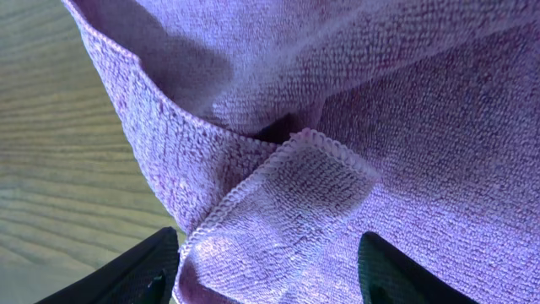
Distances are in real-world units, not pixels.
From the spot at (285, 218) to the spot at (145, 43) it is 0.120 meters.
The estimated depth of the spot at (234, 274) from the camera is 0.126 meters.
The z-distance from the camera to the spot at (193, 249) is 0.124 meters.
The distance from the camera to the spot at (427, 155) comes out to 0.108 meters.
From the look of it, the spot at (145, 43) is 0.148 meters from the camera.
